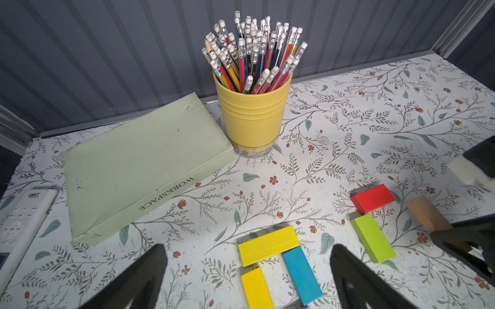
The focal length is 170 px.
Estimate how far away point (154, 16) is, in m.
0.327
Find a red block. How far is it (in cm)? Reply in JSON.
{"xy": [375, 197], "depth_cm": 29.0}
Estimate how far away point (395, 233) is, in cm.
27.4
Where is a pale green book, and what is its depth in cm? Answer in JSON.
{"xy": [131, 168], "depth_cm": 30.5}
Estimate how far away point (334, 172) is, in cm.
33.5
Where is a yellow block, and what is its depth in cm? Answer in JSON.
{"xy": [281, 240], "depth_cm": 26.3}
